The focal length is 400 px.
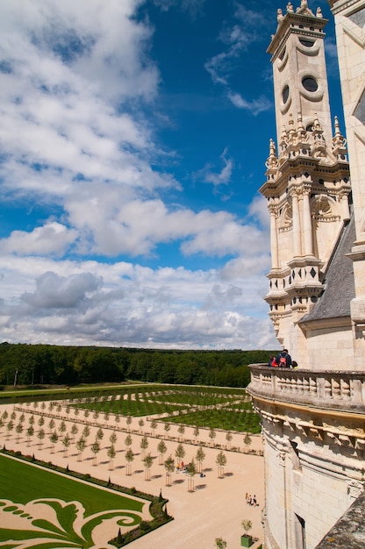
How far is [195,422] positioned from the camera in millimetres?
70625

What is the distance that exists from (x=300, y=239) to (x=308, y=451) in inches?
500

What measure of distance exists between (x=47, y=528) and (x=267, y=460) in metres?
22.3

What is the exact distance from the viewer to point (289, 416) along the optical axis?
11117mm

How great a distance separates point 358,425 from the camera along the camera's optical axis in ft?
28.4

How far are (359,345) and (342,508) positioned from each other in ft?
15.9

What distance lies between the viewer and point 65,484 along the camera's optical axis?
1531 inches

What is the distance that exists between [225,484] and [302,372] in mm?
33779

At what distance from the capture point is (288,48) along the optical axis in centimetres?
2425

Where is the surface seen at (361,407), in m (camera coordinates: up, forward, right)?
(-2.80, 8.40, 3.76)

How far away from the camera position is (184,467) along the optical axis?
44031 mm

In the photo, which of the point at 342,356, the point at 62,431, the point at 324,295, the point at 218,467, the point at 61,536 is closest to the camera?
the point at 342,356

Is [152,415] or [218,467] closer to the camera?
[218,467]

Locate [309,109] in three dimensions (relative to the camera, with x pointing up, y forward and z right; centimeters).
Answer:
(993, 2395, 761)

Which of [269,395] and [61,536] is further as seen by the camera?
[61,536]

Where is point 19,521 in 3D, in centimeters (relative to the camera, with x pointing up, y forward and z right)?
(-1875, 3030, -1236)

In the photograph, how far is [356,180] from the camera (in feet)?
41.8

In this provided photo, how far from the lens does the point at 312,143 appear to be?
22.8 metres

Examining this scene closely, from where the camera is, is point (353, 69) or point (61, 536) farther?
point (61, 536)

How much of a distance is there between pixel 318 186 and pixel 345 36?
890 centimetres

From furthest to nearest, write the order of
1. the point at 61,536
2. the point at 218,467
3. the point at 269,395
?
the point at 218,467 → the point at 61,536 → the point at 269,395

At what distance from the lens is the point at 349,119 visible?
13102 mm

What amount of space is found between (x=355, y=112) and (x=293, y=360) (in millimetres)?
11658
